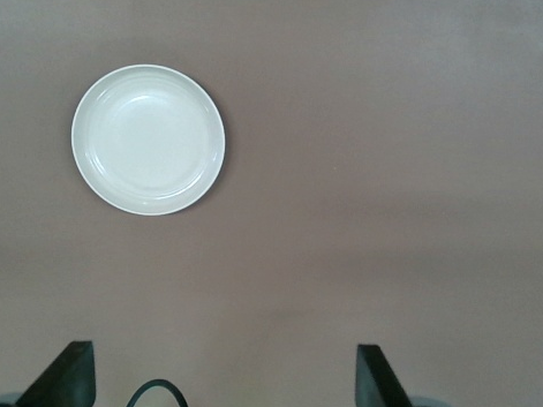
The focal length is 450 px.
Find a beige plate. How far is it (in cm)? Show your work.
Location: (148, 140)
Edges: (70, 140), (226, 140)
Apparent span = 226 - 70 = 156 px
Physical span ≈ 20.3 cm
Depth = focal length * physical span / apparent span = 450 * 20.3 / 156 = 58.6 cm
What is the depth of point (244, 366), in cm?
70.7
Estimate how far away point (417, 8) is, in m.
0.592
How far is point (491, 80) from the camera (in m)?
0.621
